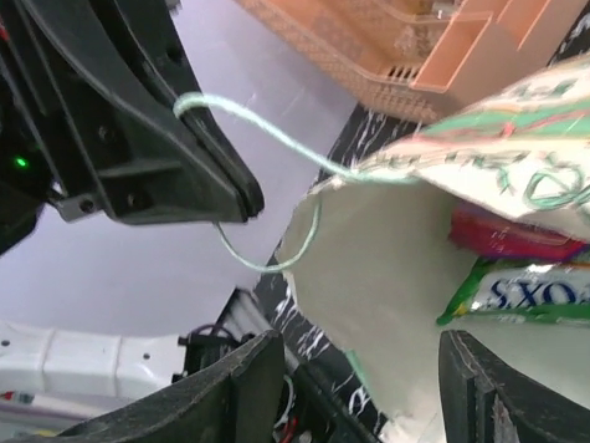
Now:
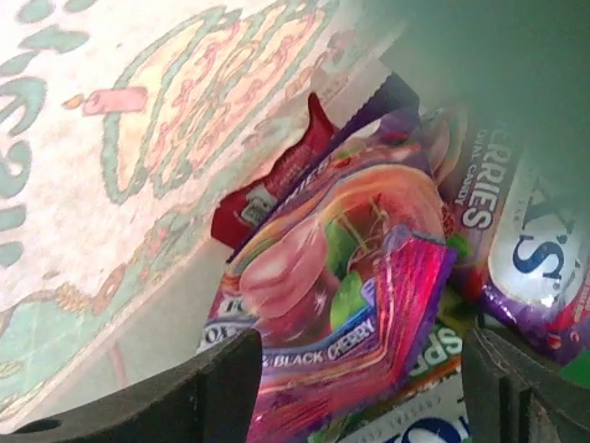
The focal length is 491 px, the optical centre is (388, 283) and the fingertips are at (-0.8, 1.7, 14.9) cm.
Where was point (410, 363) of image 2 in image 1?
[575, 254]
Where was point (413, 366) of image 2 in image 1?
[575, 255]
